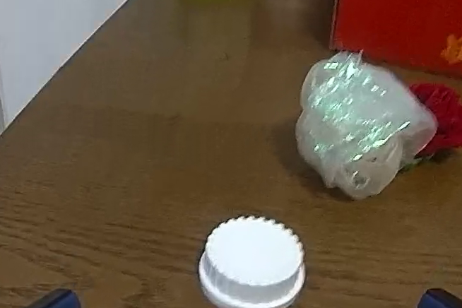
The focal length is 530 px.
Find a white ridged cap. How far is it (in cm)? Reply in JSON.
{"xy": [250, 271], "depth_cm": 19.1}
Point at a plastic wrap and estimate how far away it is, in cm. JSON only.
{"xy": [359, 128], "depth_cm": 23.4}
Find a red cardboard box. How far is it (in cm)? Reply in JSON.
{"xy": [415, 3], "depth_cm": 36.5}
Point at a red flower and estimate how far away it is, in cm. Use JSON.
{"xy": [458, 131], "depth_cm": 28.0}
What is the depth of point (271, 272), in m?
0.192
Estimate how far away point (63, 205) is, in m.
0.236
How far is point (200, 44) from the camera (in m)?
0.400
